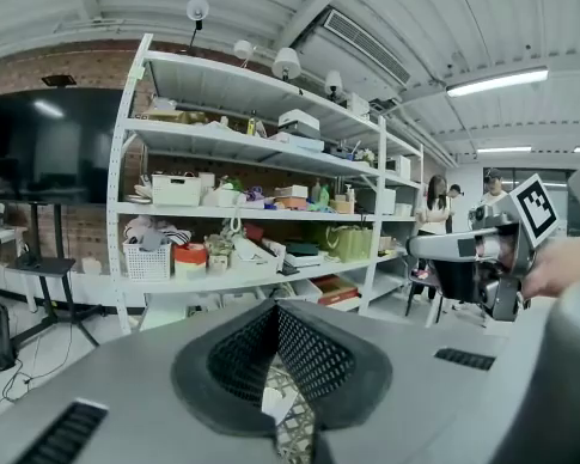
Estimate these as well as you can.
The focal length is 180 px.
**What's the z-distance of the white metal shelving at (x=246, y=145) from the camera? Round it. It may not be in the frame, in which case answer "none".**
93 centimetres.

